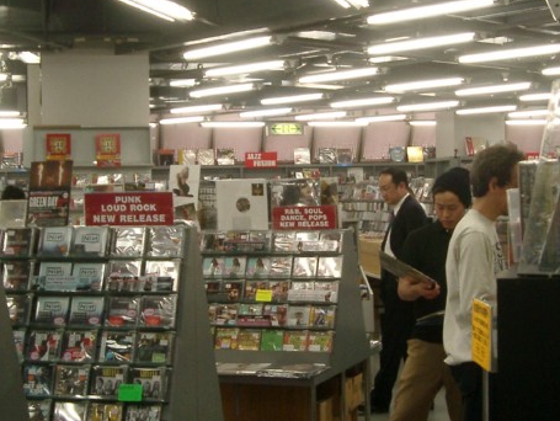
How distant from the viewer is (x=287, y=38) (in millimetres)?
10441

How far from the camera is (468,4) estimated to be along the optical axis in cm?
828

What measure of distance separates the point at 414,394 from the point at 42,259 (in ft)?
6.67

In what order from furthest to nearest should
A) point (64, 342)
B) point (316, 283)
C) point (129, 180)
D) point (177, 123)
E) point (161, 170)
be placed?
point (177, 123) > point (161, 170) > point (129, 180) > point (316, 283) > point (64, 342)

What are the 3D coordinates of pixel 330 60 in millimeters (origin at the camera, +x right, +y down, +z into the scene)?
(727, -2153, 13194)

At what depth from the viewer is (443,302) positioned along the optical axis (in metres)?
5.31

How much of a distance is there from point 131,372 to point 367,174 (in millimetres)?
14948

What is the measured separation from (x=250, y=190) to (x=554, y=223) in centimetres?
426

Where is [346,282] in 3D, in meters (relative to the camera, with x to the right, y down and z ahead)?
(0.47, 0.51, 6.48)

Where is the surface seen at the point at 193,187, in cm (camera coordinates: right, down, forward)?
(-86, -23, 915)

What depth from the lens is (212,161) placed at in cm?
1949

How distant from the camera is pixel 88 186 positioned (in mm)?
9507

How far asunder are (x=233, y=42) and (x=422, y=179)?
7936mm

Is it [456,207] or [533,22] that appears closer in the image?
[456,207]

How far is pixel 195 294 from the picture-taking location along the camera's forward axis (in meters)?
4.58

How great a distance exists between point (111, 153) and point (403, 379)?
21.8ft

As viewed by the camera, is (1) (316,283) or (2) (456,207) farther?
(1) (316,283)

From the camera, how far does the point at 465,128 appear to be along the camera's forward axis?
68.7 ft

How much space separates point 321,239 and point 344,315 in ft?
1.86

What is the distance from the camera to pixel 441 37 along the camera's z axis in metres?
10.4

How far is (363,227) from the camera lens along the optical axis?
17782mm

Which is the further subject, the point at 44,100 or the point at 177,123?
the point at 177,123

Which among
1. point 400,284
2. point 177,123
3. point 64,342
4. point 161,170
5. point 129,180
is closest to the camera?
point 64,342
